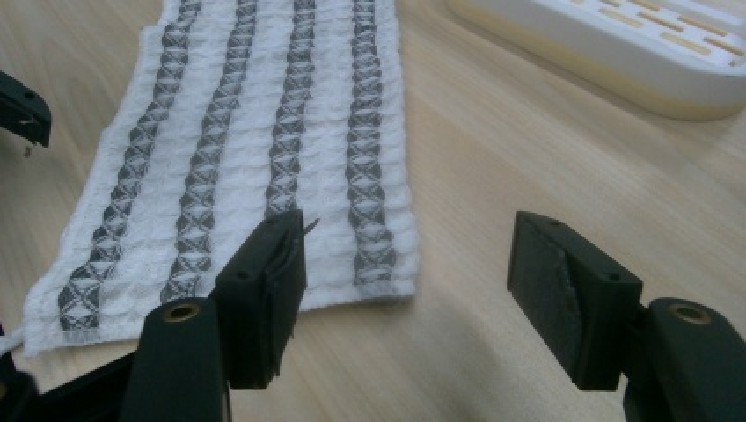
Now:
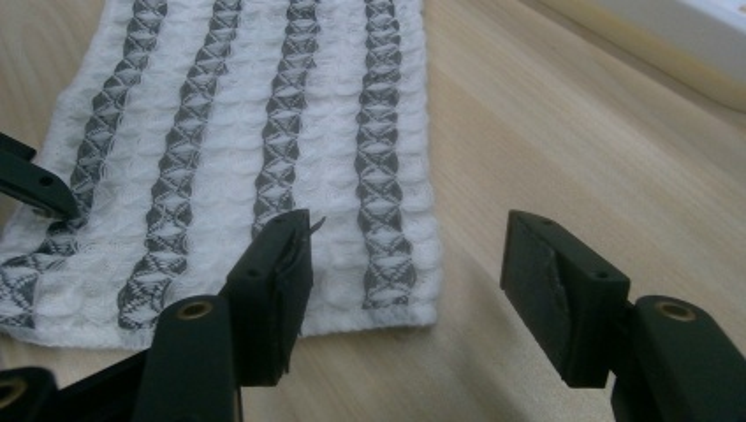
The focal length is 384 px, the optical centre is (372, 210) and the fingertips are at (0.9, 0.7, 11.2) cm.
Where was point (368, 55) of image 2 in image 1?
[355, 87]
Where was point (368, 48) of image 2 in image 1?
[355, 81]
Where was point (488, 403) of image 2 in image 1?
[470, 369]
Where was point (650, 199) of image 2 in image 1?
[593, 191]
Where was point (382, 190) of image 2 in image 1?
[368, 193]
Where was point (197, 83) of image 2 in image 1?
[215, 116]
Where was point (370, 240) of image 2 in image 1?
[359, 233]
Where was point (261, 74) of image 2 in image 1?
[267, 107]
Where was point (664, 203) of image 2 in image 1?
[605, 194]
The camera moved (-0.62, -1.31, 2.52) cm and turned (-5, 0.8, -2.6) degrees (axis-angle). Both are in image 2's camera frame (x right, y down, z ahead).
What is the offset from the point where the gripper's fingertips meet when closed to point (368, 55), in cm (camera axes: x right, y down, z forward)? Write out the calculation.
Match in image 1: (355, 87)
Lens distortion: small, but the point shifts too little to triangulate reliably
Depth by eye ≈ 14.9 cm
Right of the camera = (x - centre x) * depth / focal length = (368 - 372) * 14.9 / 384 = -0.2 cm
Down from the camera = (y - centre y) * depth / focal length = (55 - 210) * 14.9 / 384 = -6.0 cm
Offset = (right, down, depth) - fingertips = (-0.2, -6.0, 14.9) - (0.9, 0.7, 11.2) = (-1.1, -6.7, 3.7) cm
Would closing now pinch that exact spot? no
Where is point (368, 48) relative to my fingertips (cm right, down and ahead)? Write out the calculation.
Match in image 1: (355, 81)
Lens distortion: small, but the point shifts too little to triangulate reliably
Depth by eye ≈ 15.1 cm
Right of the camera = (x - centre x) * depth / focal length = (368 - 372) * 15.1 / 384 = -0.2 cm
Down from the camera = (y - centre y) * depth / focal length = (48 - 210) * 15.1 / 384 = -6.4 cm
Offset = (right, down, depth) - fingertips = (-0.2, -6.4, 15.1) - (0.9, 0.7, 11.2) = (-1.1, -7.1, 3.9) cm
Would closing now pinch that exact spot? no
